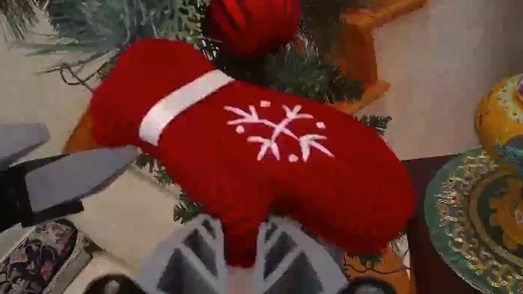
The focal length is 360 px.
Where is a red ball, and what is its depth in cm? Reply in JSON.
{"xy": [254, 9], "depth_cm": 26.0}
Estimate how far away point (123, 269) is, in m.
1.408
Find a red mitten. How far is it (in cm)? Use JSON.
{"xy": [250, 150], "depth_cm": 11.1}
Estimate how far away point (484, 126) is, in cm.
31.6
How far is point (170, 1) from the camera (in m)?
0.237
